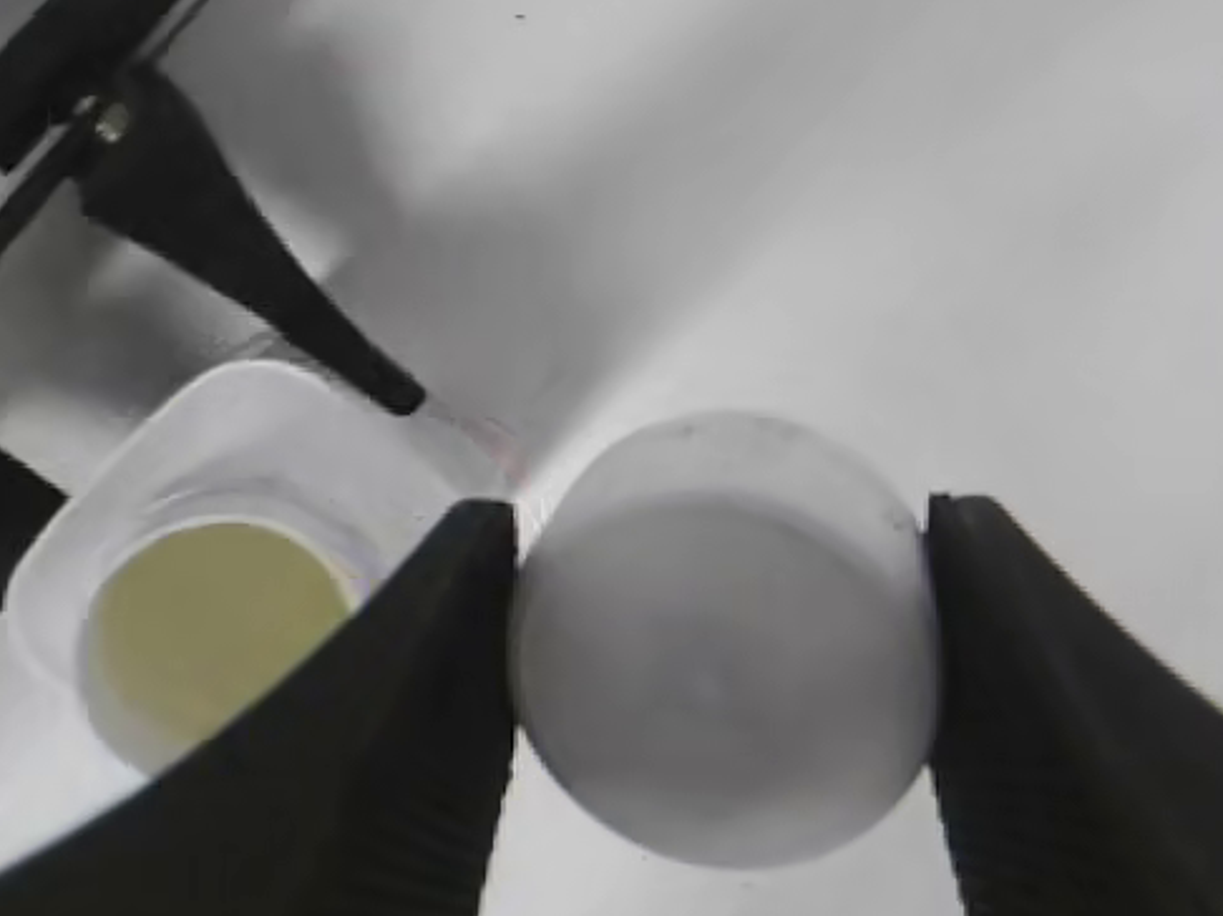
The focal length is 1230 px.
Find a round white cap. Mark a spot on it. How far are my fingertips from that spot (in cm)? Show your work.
Where the fingertips would meet: at (726, 590), depth ≈ 12.1 cm
Round white cap: at (725, 637), depth ≈ 10.8 cm
Ahead = object depth - fingertip depth = 10.8 - 12.1 = -1.3 cm
Right of the fingertips ≈ 0.0 cm
Down from the fingertips ≈ 0.1 cm
Straight-line distance = √(ahead² + right² + down²) = √((-1.3)² + 0.0² + 0.1²) = 1.3 cm
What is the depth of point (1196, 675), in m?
0.294
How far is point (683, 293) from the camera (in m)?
0.273
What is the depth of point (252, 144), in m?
0.264
